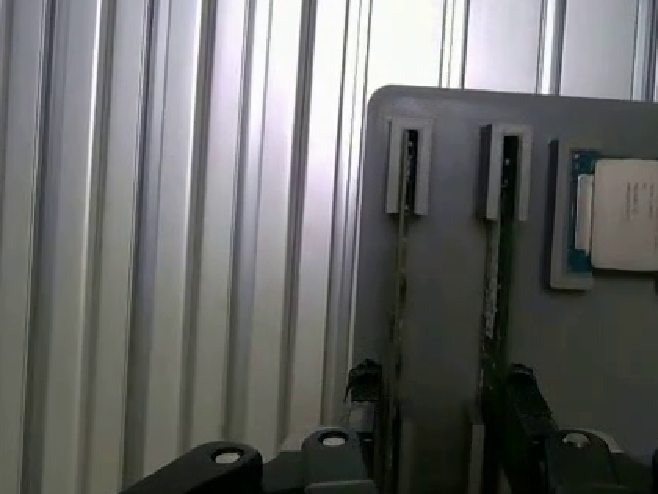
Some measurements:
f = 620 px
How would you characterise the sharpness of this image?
Somewhat soft and slightly grainy.
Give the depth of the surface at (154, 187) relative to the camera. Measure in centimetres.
25.3
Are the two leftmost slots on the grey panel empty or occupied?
Both slots are occupied by thin boards standing on edge.
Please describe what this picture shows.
The picture shows black gripper fingers near a grey panel that holds two thin boards in slots and a metal-topped chip in a holder, beside a ridged, silvery metallic surface.
